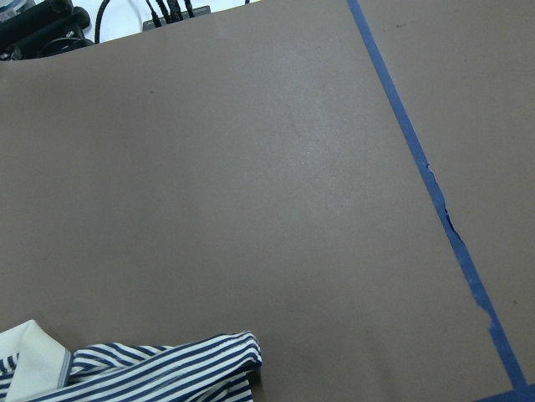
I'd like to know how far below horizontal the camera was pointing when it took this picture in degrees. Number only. 69
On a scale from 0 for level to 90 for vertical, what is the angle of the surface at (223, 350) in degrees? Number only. 21
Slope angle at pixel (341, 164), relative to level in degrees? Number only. 0
